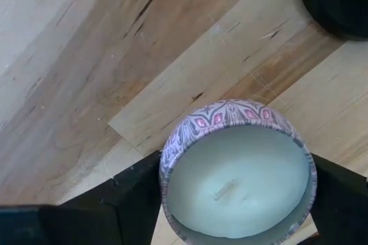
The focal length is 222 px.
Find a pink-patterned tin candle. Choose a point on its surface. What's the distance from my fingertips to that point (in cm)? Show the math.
Where the fingertips would meet: pixel (230, 163), depth: about 11.0 cm
Pink-patterned tin candle: pixel (236, 178), depth: about 8.5 cm
Ahead = object depth - fingertip depth = 8.5 - 11.0 = -2.5 cm
Right of the fingertips: about 0.0 cm
Down from the fingertips: about 0.2 cm
Total distance = sqrt(ahead^2 + right^2 + down^2) = sqrt((-2.5)^2 + 0.0^2 + 0.2^2) = 2.5 cm
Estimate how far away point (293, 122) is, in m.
0.111
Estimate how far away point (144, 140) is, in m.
0.108
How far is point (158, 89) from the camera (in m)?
0.101
